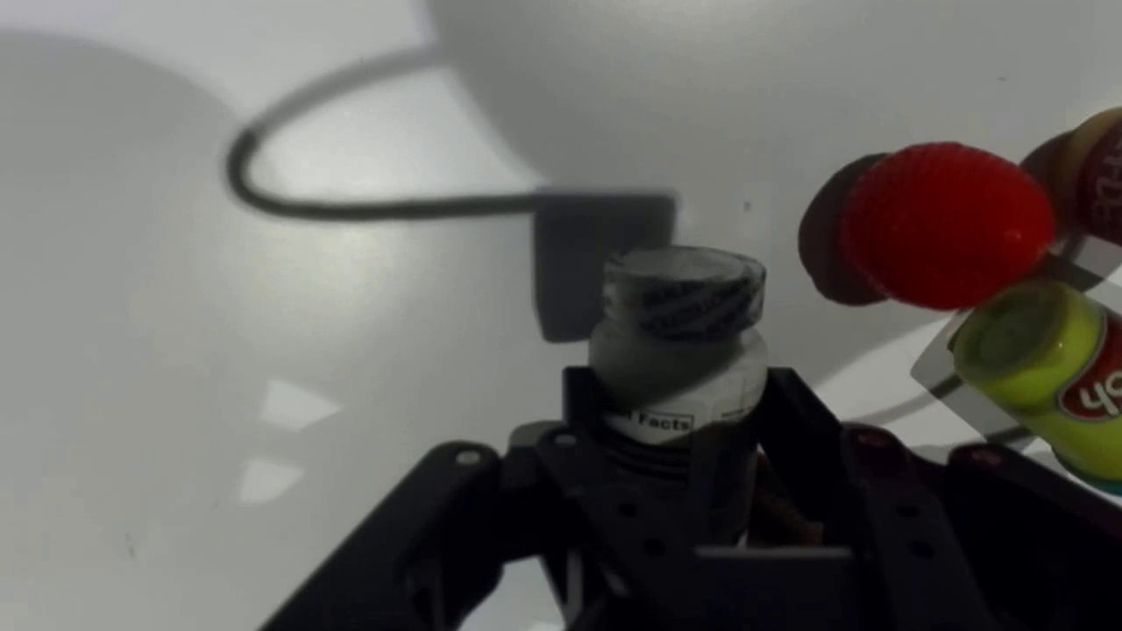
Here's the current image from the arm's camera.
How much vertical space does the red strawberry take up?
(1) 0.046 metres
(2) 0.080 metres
(1) 0.046 metres
